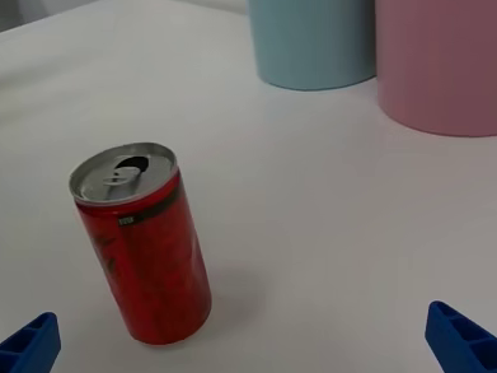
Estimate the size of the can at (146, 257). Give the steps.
True size ≈ 11.1 cm
Edge pixels: (115, 148), (171, 343)
Size in the image = sqrt((171 - 115)^2 + (343 - 148)^2) = 203 px
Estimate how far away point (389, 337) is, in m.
0.263
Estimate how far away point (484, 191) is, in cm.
35.2
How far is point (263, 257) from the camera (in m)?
0.328
